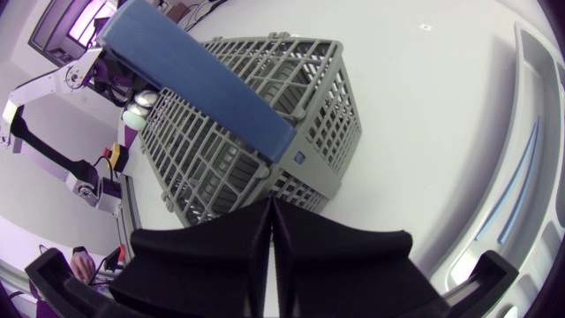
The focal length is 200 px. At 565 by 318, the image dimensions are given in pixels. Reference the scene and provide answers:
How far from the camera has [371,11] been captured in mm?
262

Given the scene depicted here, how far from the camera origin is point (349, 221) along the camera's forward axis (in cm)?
17.4

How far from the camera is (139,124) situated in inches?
8.73

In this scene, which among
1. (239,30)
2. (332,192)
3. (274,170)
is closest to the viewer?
(274,170)

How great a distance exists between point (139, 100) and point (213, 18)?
0.643 meters

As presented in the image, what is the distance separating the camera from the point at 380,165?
178mm

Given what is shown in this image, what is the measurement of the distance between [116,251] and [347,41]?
0.587 metres

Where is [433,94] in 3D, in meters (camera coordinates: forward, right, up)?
(0.168, 0.181, 0.062)

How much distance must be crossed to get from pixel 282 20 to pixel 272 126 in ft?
1.299

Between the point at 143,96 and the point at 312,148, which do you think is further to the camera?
the point at 143,96

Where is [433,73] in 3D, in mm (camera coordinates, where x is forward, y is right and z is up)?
(175, 193, 92)

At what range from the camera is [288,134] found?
93mm

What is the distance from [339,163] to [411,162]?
0.078 metres

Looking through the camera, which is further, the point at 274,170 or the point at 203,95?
the point at 274,170

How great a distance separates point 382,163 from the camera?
0.178m

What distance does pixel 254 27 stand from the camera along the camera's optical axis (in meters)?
0.423

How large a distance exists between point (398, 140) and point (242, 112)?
0.169m

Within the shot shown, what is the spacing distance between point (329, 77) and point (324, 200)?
0.112 m

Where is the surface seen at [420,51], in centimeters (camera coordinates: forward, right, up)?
(19.2, 19.6, 13.0)

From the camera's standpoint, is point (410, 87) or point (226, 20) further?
point (226, 20)

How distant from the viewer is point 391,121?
0.188 metres

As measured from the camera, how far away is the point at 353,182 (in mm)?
187

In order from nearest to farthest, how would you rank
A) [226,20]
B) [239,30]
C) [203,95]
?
[203,95] < [239,30] < [226,20]
